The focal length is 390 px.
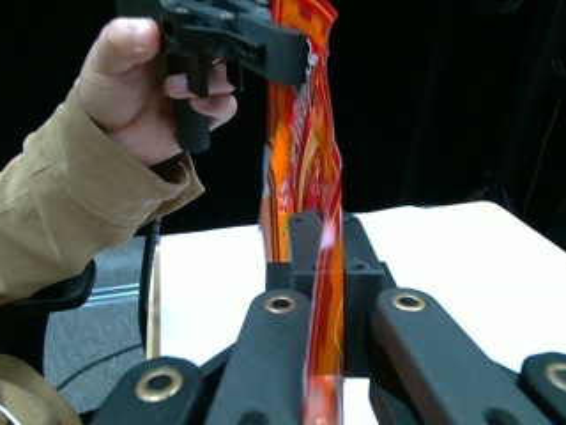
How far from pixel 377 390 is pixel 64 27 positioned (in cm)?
122.9

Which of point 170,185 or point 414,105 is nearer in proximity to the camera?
point 170,185

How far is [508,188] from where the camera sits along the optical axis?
148.4cm

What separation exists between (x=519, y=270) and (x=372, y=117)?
3.134 feet

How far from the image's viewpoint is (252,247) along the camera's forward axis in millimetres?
523

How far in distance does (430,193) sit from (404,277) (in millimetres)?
1210

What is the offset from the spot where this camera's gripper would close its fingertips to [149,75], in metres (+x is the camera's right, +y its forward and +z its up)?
(-0.098, 0.139, 0.098)

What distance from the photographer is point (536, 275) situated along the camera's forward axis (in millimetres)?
494

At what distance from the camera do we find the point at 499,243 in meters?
0.553

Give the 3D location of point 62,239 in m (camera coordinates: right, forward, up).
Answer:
(-0.186, 0.325, -0.023)

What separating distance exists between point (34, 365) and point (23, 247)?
5.93 inches

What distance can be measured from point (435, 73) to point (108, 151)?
4.321 ft

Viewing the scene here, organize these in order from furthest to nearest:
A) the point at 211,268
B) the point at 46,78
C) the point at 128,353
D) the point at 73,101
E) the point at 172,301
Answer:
the point at 128,353
the point at 46,78
the point at 211,268
the point at 172,301
the point at 73,101

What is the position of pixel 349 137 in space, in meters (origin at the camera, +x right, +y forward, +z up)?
(0.240, 1.381, 0.271)

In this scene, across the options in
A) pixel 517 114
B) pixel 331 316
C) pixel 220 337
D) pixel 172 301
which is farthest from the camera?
pixel 517 114

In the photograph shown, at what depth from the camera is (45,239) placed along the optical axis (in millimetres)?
322

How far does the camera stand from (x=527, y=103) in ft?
4.270

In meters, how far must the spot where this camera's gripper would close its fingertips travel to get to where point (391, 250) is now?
0.439

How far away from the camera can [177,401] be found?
5.2cm

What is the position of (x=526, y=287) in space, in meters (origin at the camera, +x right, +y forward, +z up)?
(0.304, 0.471, -0.094)

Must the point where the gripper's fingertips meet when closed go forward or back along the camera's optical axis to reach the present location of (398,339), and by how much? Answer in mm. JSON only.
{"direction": "back", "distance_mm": 50}

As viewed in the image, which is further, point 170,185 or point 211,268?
point 211,268

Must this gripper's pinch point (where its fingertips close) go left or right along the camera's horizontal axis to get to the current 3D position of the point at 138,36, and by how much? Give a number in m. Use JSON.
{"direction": "left", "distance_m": 0.087}

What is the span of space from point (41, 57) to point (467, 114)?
140.3 cm

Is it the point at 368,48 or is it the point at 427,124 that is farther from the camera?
the point at 427,124

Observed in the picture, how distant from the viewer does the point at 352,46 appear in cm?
122.6

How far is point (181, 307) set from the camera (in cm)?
42.8
